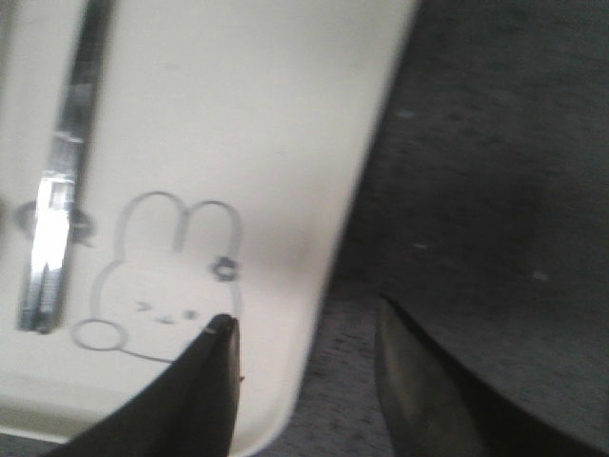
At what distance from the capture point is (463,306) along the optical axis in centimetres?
19.7

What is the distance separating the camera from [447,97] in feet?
0.602

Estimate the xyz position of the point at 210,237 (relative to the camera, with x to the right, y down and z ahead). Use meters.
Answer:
(-0.037, 0.008, 0.190)

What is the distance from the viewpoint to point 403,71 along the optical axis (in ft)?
0.596

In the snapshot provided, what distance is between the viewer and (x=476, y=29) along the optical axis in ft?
0.589

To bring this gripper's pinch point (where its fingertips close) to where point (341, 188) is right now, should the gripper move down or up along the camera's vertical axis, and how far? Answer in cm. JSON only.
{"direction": "up", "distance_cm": 4.3}

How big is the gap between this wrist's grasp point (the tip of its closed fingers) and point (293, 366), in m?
0.080

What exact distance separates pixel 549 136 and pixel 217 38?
134 mm

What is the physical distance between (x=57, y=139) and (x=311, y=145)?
0.099 metres

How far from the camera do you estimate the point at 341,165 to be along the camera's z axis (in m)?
0.183

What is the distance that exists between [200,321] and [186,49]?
0.354 feet

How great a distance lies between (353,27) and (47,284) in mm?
158

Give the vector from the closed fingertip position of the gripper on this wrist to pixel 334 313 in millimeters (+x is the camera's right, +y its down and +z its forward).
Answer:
(11, 8, 80)

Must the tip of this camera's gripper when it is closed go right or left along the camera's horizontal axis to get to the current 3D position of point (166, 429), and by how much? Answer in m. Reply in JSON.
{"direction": "left", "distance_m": 0.022}

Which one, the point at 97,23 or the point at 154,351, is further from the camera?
the point at 154,351

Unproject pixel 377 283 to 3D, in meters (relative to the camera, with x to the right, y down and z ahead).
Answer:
(0.031, 0.027, 0.195)

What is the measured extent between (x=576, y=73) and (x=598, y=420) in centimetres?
14.8

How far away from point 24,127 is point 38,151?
0.011 meters

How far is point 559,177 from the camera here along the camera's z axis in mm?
189

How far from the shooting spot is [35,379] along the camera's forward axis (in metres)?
0.198

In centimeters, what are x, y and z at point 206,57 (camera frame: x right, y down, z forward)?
(-3.6, -6.1, 17.9)

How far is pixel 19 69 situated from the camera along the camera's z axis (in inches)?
7.07

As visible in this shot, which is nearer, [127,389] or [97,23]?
[97,23]

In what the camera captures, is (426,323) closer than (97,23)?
No

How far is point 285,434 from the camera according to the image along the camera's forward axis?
0.205 metres
